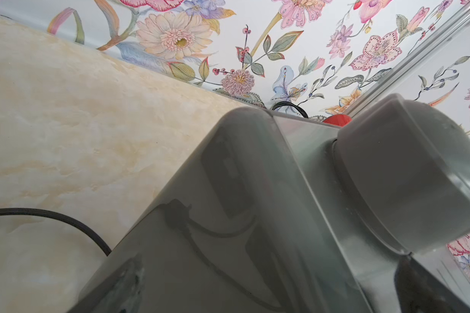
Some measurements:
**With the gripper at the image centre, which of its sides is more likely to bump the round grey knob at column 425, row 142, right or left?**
right

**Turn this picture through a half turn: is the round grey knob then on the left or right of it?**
left

